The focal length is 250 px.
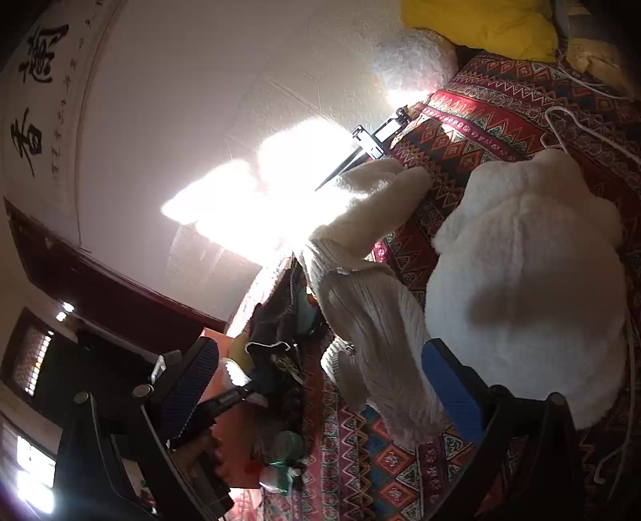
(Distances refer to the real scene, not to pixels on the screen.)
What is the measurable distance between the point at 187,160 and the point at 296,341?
1.988 ft

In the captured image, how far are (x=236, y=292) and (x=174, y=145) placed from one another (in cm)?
65.5

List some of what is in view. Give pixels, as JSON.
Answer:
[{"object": "white sweater", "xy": [372, 341]}]

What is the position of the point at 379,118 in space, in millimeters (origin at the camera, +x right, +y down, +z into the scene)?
(173, -395, 566)

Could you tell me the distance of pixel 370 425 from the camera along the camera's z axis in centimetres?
23.5

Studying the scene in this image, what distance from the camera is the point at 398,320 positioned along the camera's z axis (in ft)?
0.67

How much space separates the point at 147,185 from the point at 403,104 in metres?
0.81

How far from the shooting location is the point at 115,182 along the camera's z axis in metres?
0.61

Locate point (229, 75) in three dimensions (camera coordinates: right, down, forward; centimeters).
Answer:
(-22.1, -48.2, 46.1)

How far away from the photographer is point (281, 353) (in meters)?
0.38

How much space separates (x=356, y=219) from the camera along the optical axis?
297 millimetres

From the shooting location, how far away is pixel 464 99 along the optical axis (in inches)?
12.57

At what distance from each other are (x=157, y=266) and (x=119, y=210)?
305 millimetres

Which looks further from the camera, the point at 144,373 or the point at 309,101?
the point at 144,373

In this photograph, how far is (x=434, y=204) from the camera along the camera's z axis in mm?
307

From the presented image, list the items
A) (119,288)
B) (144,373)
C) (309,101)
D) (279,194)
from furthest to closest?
(144,373)
(119,288)
(279,194)
(309,101)

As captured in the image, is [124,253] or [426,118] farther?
[124,253]

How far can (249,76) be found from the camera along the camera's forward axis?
18.51 inches
